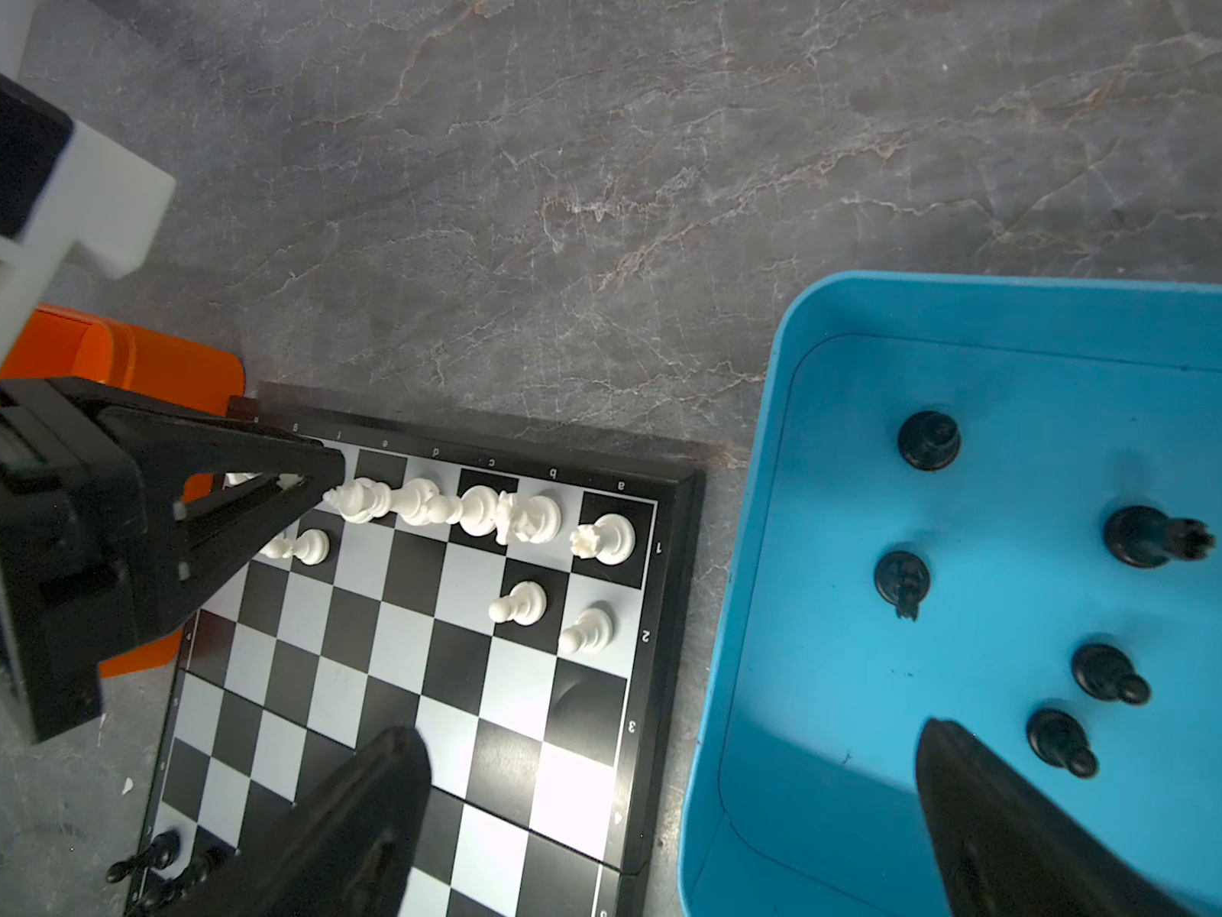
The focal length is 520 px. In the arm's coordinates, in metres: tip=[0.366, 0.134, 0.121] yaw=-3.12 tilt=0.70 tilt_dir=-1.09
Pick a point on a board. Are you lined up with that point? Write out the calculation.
Board: pixel (331, 651)
Going straight down, the gripper lands at: (737, 665)
Offset right in the picture ≈ -0.200 m
Offset up in the picture ≈ -0.014 m, ignoring height (the point only appears above the landing spot because of the viewpoint)
Picture right, in the arm's axes = (cos(yaw), sin(yaw)) = (cos(-3.12), sin(-3.12)) = (-1.000, -0.022)
Picture up, in the arm's axes = (-sin(yaw), cos(yaw)) = (0.022, -1.000)
Move = offset right × picture right + offset up × picture up = -0.200 × (-1.000, -0.022) + (-0.014) × (0.022, -1.000) = (0.200, 0.018) m
Goal = tip + move = (0.366, 0.134) + (0.200, 0.018) = (0.566, 0.152) m
Distance to move = √(0.200² + 0.018²) = 0.201 m
Lined up (within 0.02 m)? 0.201 ≥ 0.02, so no
